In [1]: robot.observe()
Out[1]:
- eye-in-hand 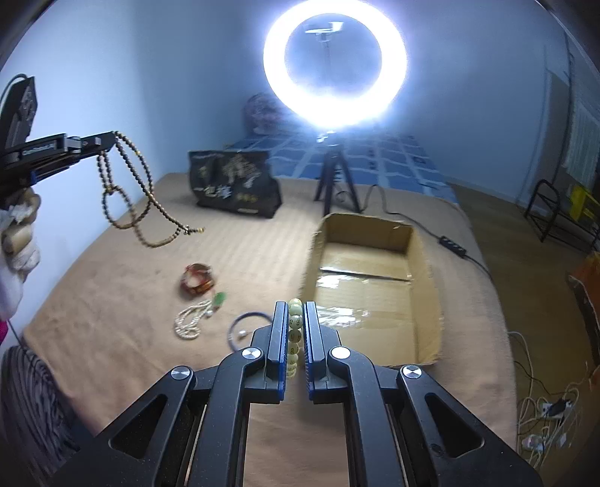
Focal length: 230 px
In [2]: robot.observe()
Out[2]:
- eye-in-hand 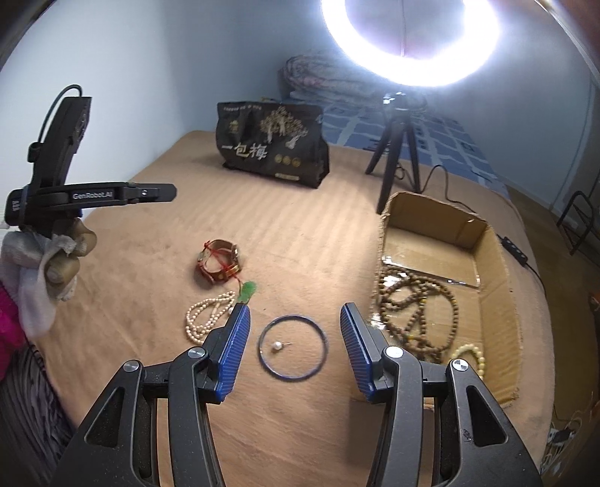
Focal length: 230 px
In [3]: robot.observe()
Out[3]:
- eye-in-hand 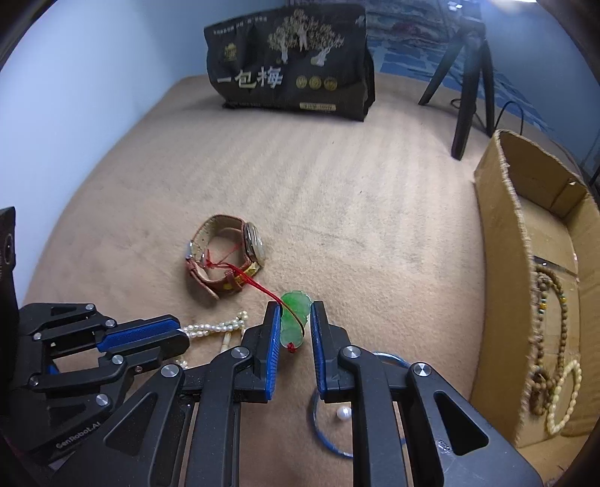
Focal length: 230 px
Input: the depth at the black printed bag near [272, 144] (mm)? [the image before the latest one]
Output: ~390 millimeters
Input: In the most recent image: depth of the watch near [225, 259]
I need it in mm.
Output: ~169 millimeters
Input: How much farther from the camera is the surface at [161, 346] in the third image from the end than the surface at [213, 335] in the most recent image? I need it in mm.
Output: 134 millimeters
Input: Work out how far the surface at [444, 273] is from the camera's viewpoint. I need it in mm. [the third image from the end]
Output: ~360 millimeters
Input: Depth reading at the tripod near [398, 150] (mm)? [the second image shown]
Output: ~315 millimeters
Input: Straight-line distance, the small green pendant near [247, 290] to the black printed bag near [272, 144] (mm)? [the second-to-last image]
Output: ~272 millimeters
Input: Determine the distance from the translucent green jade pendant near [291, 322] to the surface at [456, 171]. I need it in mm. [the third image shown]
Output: ~212 millimeters
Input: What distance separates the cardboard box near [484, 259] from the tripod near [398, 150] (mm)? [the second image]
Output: ~212 millimeters
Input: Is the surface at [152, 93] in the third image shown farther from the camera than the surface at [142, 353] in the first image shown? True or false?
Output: true
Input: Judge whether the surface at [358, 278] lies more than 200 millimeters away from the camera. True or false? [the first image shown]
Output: true
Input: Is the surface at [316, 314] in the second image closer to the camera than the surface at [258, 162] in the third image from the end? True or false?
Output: true
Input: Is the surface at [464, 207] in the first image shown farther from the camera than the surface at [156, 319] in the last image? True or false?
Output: true
